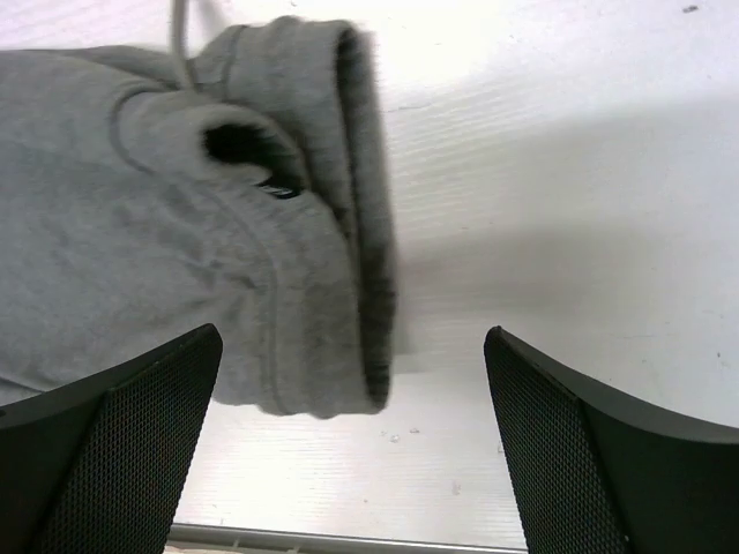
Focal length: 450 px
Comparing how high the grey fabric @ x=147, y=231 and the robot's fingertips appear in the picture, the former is higher.
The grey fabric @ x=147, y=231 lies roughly 0.154 metres from the fingertips.
